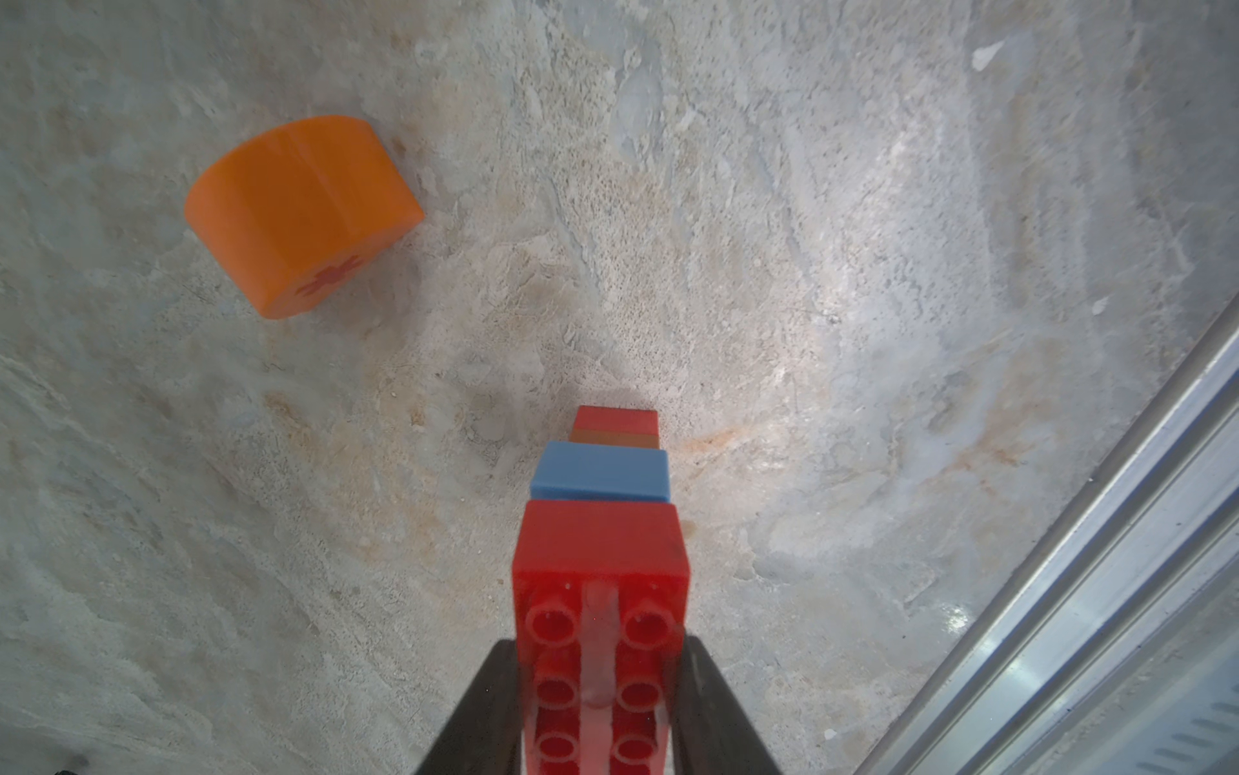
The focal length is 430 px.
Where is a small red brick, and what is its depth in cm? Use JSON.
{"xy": [616, 418], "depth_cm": 15.7}
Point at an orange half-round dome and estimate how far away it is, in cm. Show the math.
Pixel: (302, 208)
Edge pixels: (221, 267), (383, 145)
Size in the image = sqrt((383 - 221)^2 + (267 - 145)^2) = 203 px
True size ≈ 5.5 cm
Distance = focal length * true size / size in the image = 430 * 5.5 / 203 = 11.7 cm
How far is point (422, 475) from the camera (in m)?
0.185
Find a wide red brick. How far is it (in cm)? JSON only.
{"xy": [599, 569], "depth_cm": 7.6}
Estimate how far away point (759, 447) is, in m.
0.167
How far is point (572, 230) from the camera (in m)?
0.141
